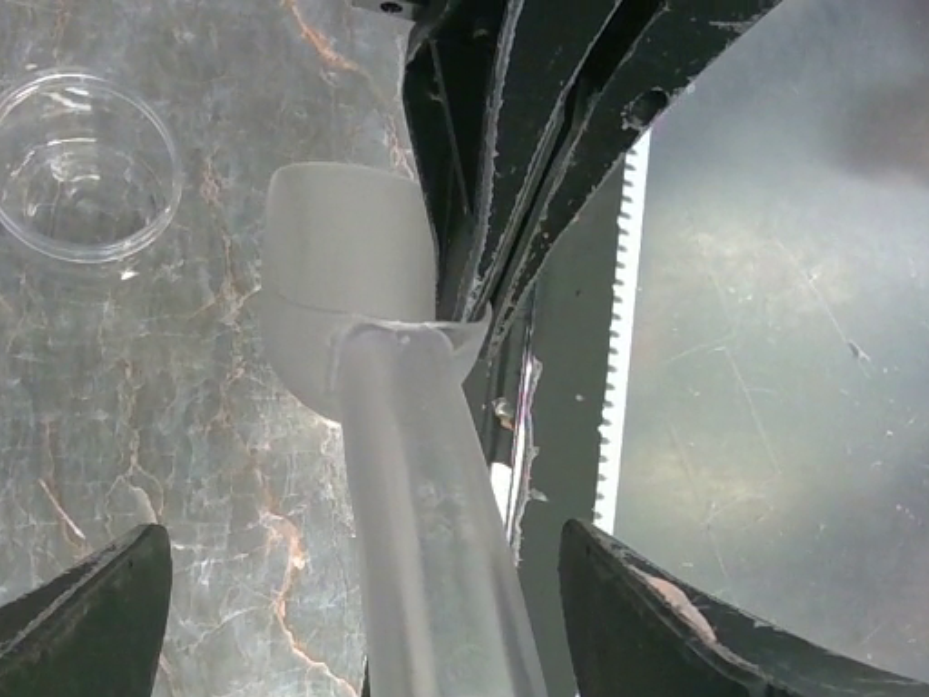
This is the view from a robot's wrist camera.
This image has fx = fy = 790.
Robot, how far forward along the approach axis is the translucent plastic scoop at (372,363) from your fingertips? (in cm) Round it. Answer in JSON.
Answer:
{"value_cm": 3}
